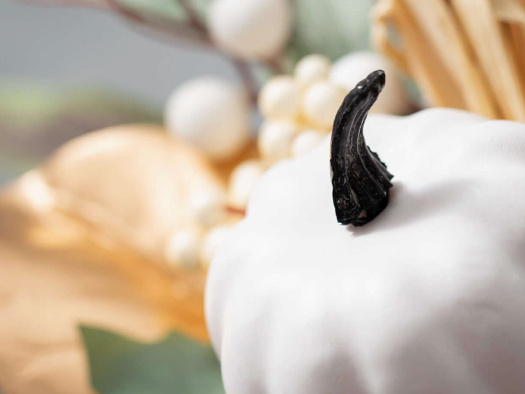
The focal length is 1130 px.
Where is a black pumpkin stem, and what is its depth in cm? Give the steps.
Pixel: (357, 158)
Opposite edges: (357, 226), (359, 81)
Size in pixels = √((359 - 357)² + (226 - 81)²) = 145 px
Physical size ≈ 2.4 cm
Distance from the camera = focal length · physical size / size in pixels = 1130 · 2.4 / 145 = 18.7 cm
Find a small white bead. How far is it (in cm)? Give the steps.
Pixel: (210, 117)
Opposite edges: (170, 95), (248, 138)
Size in pixels = √((248 - 170)² + (138 - 95)²) = 89 px
Physical size ≈ 2.1 cm
Distance from the camera = focal length · physical size / size in pixels = 1130 · 2.1 / 89 = 26.7 cm
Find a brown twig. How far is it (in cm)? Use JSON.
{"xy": [112, 7], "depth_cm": 27.3}
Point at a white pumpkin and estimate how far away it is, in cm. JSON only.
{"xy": [423, 312], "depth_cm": 17.7}
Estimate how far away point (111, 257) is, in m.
0.27
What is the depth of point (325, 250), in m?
0.19
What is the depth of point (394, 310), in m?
0.18
